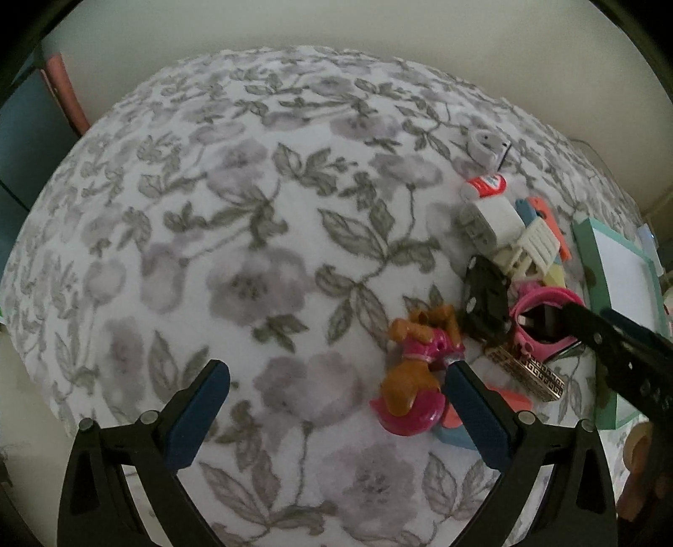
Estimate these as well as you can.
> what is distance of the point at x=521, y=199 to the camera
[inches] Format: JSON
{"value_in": 7.6}
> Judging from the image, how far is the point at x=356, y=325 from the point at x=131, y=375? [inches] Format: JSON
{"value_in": 6.7}
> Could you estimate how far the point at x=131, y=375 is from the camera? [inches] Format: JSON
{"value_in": 5.5}
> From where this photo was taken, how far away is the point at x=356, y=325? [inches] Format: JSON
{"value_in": 6.4}
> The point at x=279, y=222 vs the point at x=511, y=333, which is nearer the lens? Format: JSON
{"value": "point at x=511, y=333"}
